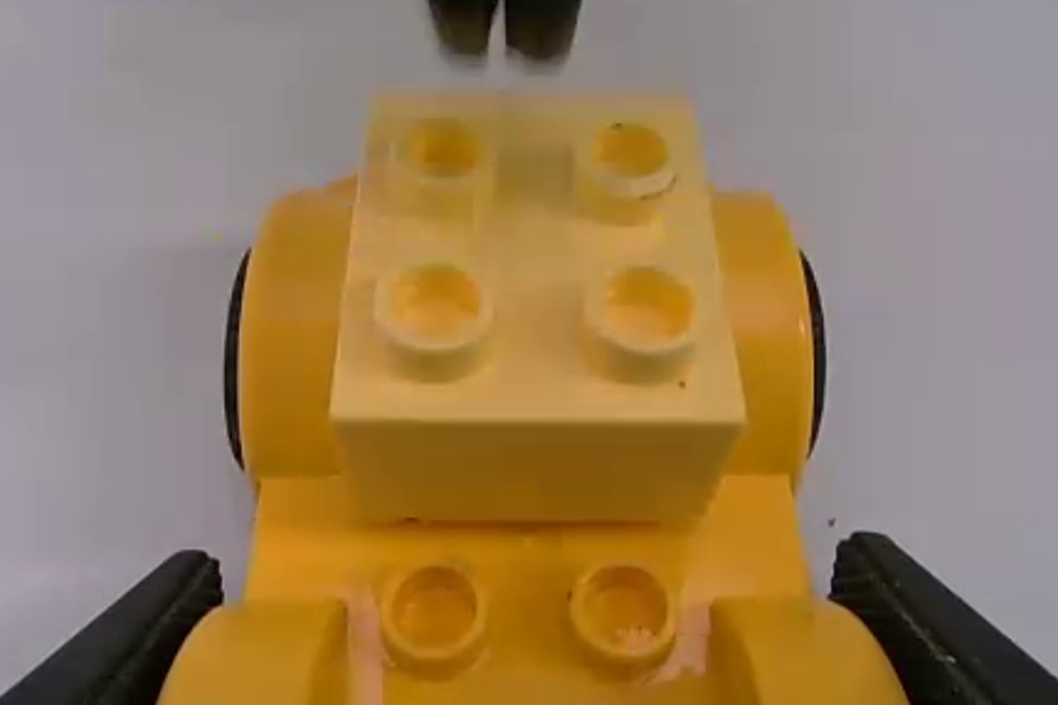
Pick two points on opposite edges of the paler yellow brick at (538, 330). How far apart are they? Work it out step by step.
Physical span ≈ 4.0 cm
Opposite edges: (538, 94), (538, 521)
Span in the image = 521 - 94 = 427 px
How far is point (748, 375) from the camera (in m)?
0.093
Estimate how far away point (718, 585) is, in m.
0.087
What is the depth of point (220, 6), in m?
0.173
